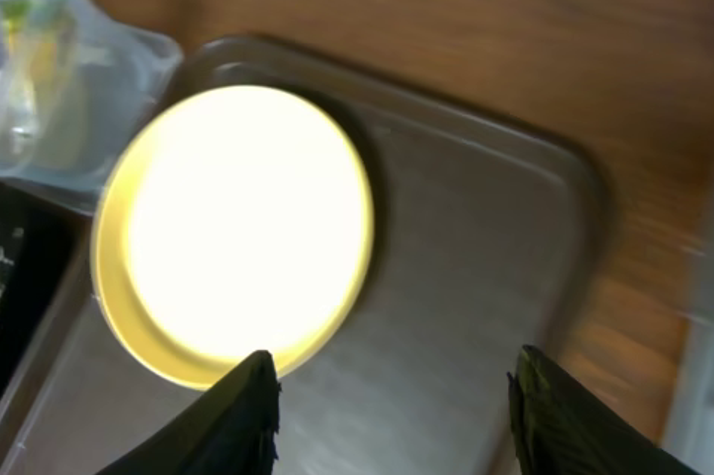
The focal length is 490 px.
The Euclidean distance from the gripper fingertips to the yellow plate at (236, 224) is 23.6 centimeters.
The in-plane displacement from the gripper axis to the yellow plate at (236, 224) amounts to 9.7 centimeters left and 6.3 centimeters down.
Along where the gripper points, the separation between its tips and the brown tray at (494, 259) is 16.3 centimeters.
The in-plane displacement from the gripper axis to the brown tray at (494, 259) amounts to 5.9 centimeters right and 6.4 centimeters down.
